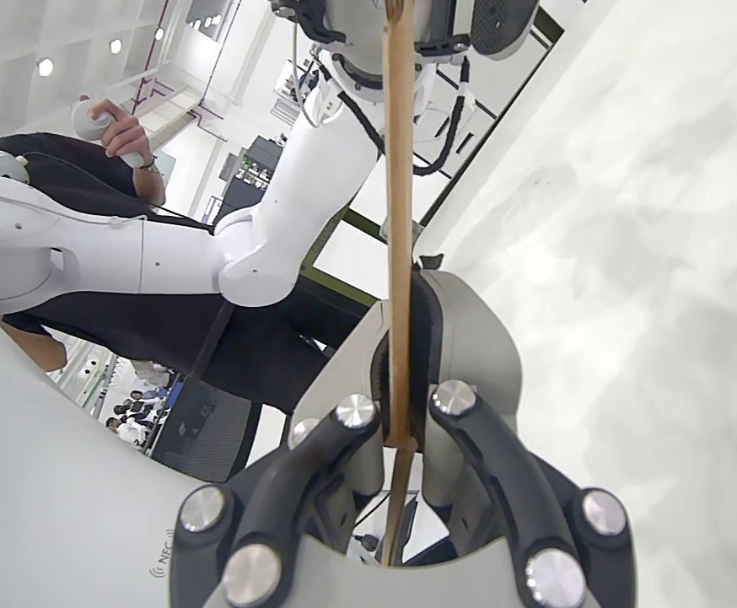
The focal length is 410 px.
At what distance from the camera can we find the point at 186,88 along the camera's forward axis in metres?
5.84

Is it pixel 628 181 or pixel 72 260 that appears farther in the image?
pixel 72 260

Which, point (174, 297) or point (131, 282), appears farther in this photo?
point (174, 297)

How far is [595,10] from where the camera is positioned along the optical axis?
19.02 inches

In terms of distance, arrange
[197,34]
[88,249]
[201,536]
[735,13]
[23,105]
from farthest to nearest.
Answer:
[197,34], [23,105], [88,249], [735,13], [201,536]

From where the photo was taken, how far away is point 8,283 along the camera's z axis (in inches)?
17.37

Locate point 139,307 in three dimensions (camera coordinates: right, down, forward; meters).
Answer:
(-0.407, 0.005, 0.758)

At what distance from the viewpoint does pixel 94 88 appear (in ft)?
17.27

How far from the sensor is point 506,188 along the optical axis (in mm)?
540

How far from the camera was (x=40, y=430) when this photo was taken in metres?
0.33

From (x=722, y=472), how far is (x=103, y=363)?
5.01 meters

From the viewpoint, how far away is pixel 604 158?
0.38m

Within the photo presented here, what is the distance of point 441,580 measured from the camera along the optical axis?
5.7cm

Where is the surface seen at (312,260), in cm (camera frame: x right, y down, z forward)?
(-10.8, -8.1, 76.7)

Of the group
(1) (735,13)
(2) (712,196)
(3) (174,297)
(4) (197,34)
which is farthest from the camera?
(4) (197,34)

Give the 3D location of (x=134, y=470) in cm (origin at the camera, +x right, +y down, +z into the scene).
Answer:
(-20.9, 14.8, 38.0)

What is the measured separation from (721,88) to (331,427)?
1.326ft

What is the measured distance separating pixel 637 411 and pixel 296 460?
0.904 ft

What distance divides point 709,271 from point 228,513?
0.31 meters

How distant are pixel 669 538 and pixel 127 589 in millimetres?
388

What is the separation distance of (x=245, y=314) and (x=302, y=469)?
79.7 cm

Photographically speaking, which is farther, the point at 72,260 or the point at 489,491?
the point at 72,260

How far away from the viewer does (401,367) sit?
109mm
